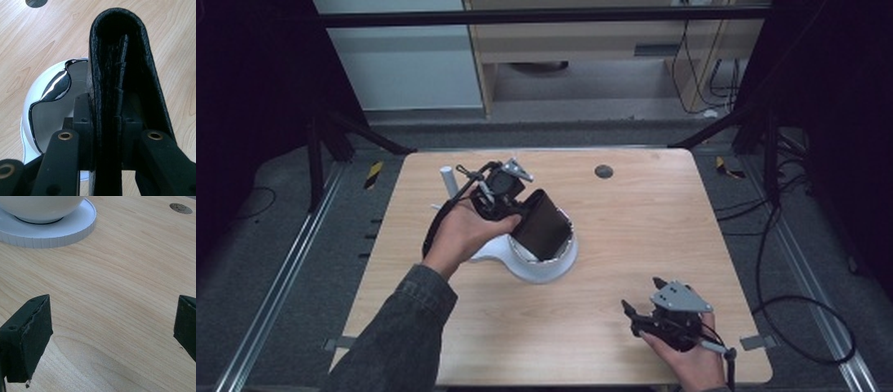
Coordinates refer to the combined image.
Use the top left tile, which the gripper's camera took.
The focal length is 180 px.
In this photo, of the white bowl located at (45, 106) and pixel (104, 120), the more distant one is the white bowl located at (45, 106).
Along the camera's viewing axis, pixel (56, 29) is 0.344m out.
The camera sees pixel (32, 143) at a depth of 0.179m.
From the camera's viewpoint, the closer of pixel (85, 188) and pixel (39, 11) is pixel (85, 188).
